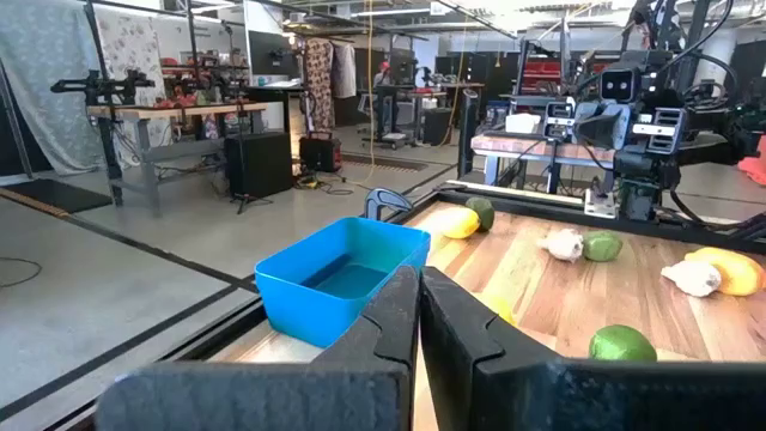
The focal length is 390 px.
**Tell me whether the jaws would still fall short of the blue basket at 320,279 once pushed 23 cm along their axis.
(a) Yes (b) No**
a

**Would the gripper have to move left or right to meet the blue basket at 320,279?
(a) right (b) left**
b

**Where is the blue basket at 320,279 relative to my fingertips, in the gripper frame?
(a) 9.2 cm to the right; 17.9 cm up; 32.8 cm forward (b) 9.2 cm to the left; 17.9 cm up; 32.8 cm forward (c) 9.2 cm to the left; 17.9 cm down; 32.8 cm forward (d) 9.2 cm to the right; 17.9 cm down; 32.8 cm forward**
c

